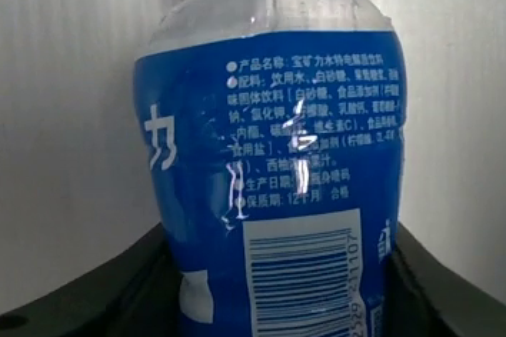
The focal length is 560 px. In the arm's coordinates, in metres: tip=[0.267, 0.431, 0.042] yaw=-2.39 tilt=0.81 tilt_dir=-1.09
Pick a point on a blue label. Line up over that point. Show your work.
Blue label: pixel (276, 282)
Where the gripper would land: (288, 223)
Offset right in the picture ≈ -0.013 m
Offset up in the picture ≈ 0.002 m
Picture right, in the arm's axes = (cos(yaw), sin(yaw)) = (cos(-2.39), sin(-2.39)) = (-0.731, -0.683)
Picture up, in the arm's axes = (-sin(yaw), cos(yaw)) = (0.683, -0.731)
Move = offset right × picture right + offset up × picture up = -0.013 × (-0.731, -0.683) + 0.002 × (0.683, -0.731) = (0.011, 0.007) m
Target = tip + move = (0.267, 0.431) + (0.011, 0.007) = (0.278, 0.438) m
Distance to move = √(0.011² + 0.007²) = 0.013 m
Lined up before moving (within 0.02 m)? 0.013 < 0.02, so yes
